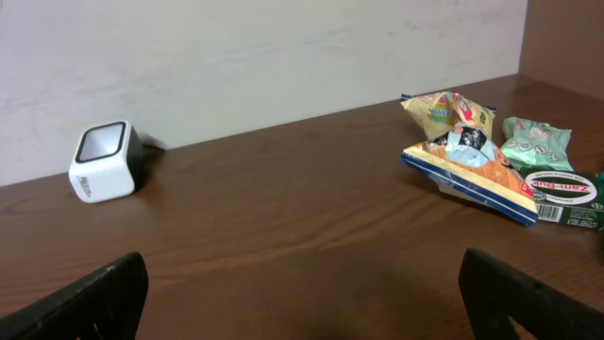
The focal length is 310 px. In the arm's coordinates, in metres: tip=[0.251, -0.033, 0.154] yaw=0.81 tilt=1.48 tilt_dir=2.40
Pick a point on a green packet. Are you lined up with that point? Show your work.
Green packet: pixel (533, 147)
Where the gripper would land if lowered vertically: below the picture
Gap right in the picture ≈ 0.253 m
Gap up in the picture ≈ 0.262 m
Picture right, in the arm's axes = (cos(yaw), sin(yaw)) = (cos(0.81), sin(0.81)) = (0.689, 0.724)
Picture up, in the arm's axes = (-sin(yaw), cos(yaw)) = (-0.724, 0.689)
Move = gap right × picture right + gap up × picture up = 0.253 × (0.689, 0.724) + 0.262 × (-0.724, 0.689) = (-0.015, 0.364) m
New position = tip + move = (0.251, -0.033) + (-0.015, 0.364) = (0.236, 0.331) m
Length of the move = √((-0.015)² + 0.364²) = 0.364 m
Lined up (within 0.02 m)? 0.364 ≥ 0.02, so no
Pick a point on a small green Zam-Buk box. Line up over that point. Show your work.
Small green Zam-Buk box: pixel (567, 192)
Where the gripper would land if lowered vertically: below the picture
Gap right in the picture ≈ 0.238 m
Gap up in the picture ≈ 0.184 m
Picture right, in the arm's axes = (cos(yaw), sin(yaw)) = (cos(0.81), sin(0.81)) = (0.689, 0.724)
Picture up, in the arm's axes = (-sin(yaw), cos(yaw)) = (-0.724, 0.689)
Move = gap right × picture right + gap up × picture up = 0.238 × (0.689, 0.724) + 0.184 × (-0.724, 0.689) = (0.031, 0.299) m
New position = tip + move = (0.251, -0.033) + (0.031, 0.299) = (0.282, 0.266) m
Length of the move = √(0.031² + 0.299²) = 0.301 m
Lined up before moving (within 0.02 m)? 0.301 ≥ 0.02, so no
